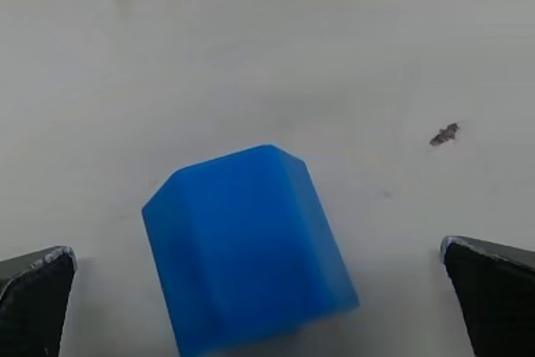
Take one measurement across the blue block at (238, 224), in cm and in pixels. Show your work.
Real size ~ 3.1 cm
Opposite edges: (219, 157), (271, 337)
Size in pixels = sqrt((271 - 219)**2 + (337 - 157)**2) = 187 px
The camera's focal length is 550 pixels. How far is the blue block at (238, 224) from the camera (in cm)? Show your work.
Distance = focal length * real size / size in pixels = 550 * 3.1 / 187 = 9.1 cm
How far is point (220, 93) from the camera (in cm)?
11.7
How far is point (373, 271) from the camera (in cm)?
10.5
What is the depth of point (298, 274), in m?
0.08
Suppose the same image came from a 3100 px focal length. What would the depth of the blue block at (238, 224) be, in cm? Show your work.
Distance = focal length * real size / size in pixels = 3100 * 3.1 / 187 = 51.4 cm
